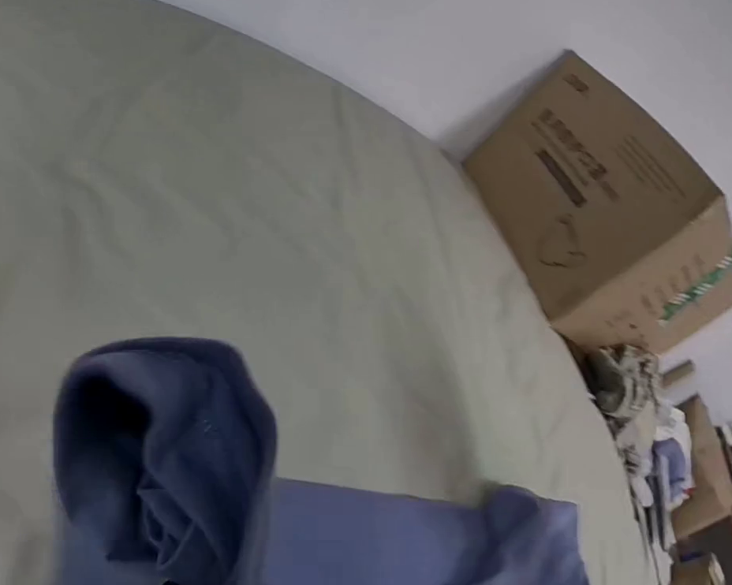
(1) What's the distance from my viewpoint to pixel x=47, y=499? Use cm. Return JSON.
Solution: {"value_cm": 15.9}
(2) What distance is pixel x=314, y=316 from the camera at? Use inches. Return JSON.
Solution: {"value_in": 15.3}
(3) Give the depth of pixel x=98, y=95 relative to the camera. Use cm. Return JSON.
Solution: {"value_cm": 40.0}
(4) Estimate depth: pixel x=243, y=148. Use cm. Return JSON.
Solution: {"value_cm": 50.1}
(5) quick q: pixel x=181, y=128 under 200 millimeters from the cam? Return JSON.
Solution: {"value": false}
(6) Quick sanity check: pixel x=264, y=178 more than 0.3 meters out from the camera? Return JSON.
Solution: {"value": true}
